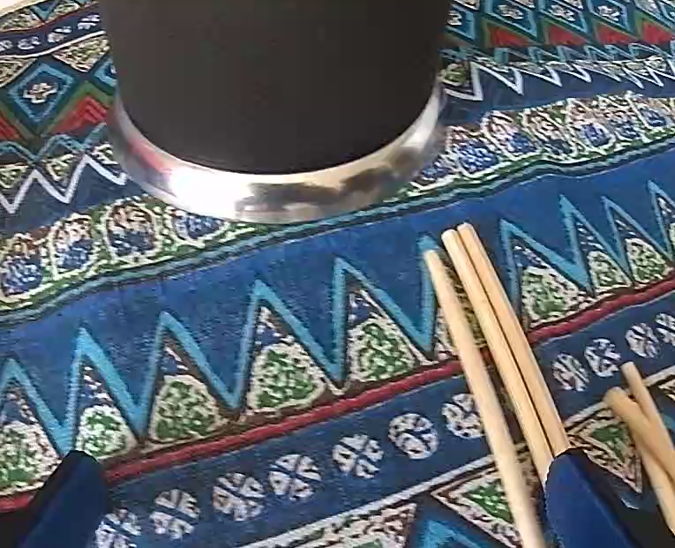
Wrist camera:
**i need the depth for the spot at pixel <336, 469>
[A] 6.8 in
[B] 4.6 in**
[B] 4.6 in

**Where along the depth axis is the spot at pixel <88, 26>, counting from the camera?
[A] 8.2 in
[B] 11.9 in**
[A] 8.2 in

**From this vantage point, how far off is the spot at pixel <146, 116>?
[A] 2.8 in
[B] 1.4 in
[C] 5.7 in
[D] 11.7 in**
[C] 5.7 in

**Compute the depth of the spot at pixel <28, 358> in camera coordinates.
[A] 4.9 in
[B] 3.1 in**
[A] 4.9 in

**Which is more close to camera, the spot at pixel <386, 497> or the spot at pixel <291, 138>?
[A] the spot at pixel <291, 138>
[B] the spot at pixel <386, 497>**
[B] the spot at pixel <386, 497>

